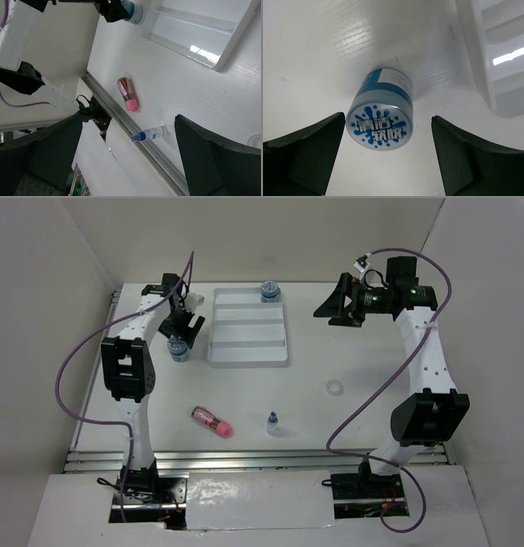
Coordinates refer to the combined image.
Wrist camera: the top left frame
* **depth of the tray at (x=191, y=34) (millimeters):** 421
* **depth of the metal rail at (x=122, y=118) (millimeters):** 661
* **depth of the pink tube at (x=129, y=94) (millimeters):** 575
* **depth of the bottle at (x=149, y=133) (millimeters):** 442
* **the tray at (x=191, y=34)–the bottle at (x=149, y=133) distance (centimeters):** 28.8
